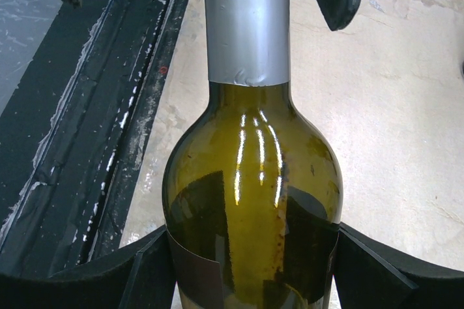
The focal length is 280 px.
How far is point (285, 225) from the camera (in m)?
0.09
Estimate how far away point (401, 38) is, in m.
0.37
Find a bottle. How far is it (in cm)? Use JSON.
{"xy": [253, 190], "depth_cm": 8.9}
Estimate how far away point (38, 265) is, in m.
0.23
